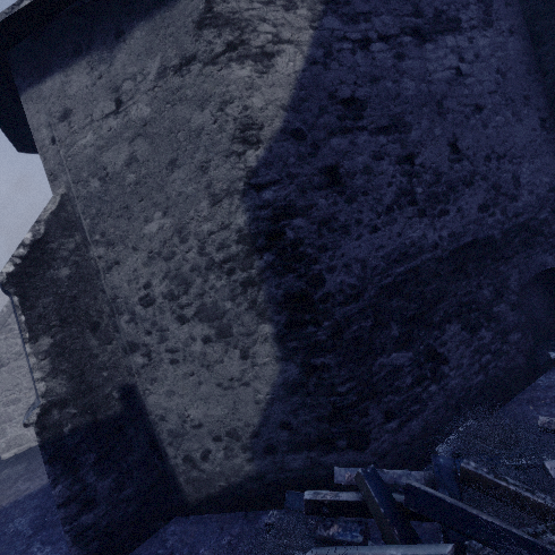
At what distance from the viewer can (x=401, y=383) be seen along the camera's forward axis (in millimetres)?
4881

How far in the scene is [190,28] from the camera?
4.19m

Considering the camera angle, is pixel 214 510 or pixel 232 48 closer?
pixel 232 48

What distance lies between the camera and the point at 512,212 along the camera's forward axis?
19.8ft

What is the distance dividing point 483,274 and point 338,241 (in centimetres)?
258

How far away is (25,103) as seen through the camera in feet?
16.5

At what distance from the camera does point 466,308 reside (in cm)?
546

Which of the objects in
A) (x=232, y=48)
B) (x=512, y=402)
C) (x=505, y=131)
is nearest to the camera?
(x=232, y=48)

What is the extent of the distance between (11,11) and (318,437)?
6557 mm

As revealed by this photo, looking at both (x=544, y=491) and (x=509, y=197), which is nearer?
(x=544, y=491)

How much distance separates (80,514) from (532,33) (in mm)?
10506

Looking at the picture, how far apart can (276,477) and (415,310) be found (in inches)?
112

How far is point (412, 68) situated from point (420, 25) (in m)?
0.80

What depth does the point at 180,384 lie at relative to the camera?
5.15 meters

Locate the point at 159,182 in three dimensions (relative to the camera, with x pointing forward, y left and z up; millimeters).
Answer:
(4679, 1595, 1279)

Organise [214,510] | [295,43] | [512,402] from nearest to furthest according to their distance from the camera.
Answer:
[295,43] < [214,510] < [512,402]

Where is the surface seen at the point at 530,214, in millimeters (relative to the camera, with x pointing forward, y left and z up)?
(6250, -4213, 1084)

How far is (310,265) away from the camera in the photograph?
444 cm

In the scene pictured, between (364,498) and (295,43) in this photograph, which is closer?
(364,498)

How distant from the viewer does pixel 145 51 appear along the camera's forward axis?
4394 millimetres

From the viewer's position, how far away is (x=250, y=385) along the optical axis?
4.85 m

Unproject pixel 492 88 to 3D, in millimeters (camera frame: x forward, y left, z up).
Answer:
(6003, -3561, 3164)

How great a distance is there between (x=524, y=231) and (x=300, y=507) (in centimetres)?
539
